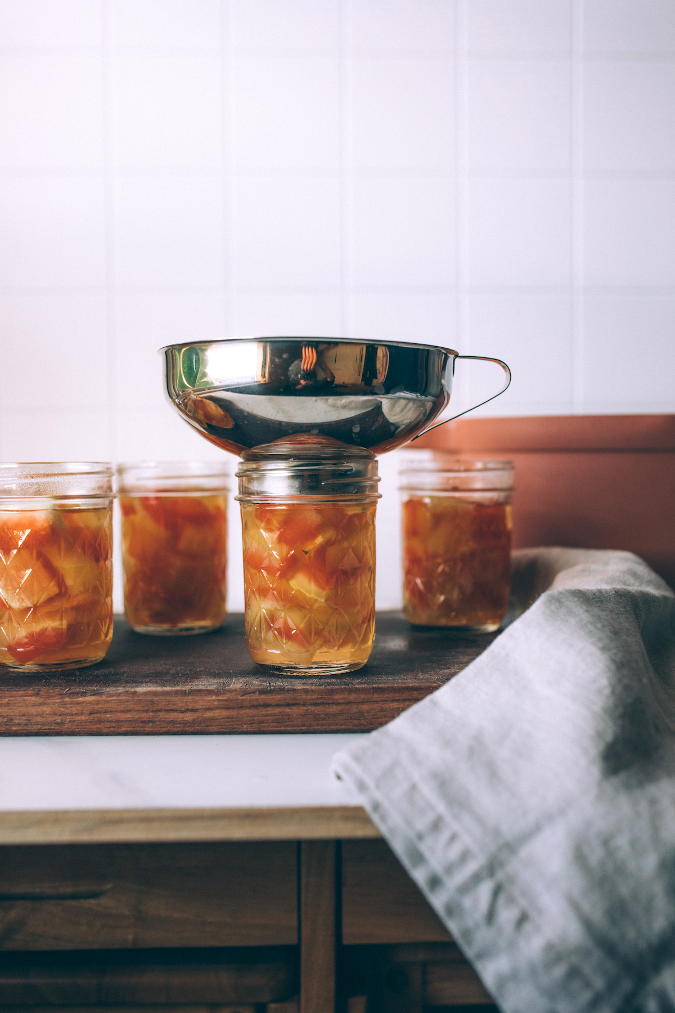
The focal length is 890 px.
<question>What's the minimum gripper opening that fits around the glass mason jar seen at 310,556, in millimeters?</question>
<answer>64mm</answer>
